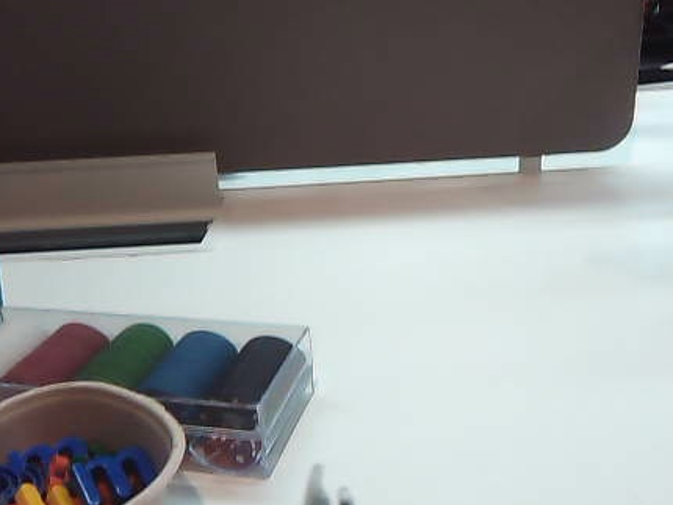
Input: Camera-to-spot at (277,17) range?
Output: 66.9 centimetres
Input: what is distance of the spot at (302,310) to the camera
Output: 51.1 centimetres
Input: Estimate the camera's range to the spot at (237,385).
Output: 36.6 centimetres
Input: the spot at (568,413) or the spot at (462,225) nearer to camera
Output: The spot at (568,413)
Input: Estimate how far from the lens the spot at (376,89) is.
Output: 69.4 centimetres
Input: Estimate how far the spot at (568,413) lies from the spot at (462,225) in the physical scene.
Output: 26.9 centimetres
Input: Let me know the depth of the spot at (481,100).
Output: 69.4 centimetres
